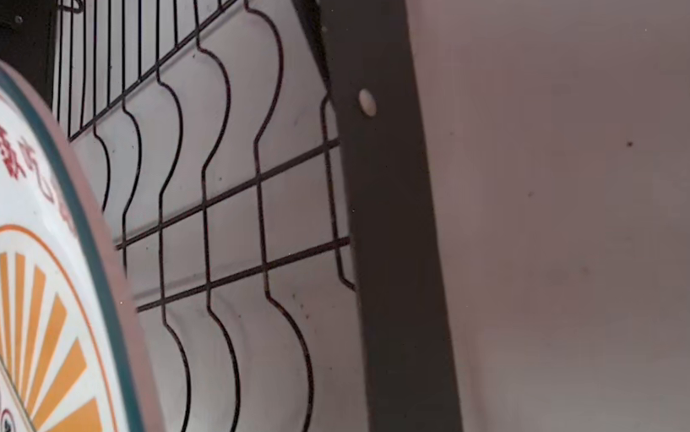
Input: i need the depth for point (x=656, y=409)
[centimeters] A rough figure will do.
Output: 17 centimeters
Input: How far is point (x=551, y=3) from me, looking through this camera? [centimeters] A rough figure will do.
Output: 21 centimeters
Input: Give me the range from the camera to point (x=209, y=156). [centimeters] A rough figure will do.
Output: 26 centimeters
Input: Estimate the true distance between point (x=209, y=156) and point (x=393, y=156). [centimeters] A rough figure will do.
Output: 11 centimeters
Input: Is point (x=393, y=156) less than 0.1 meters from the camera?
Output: no
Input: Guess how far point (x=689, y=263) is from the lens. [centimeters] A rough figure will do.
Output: 18 centimeters
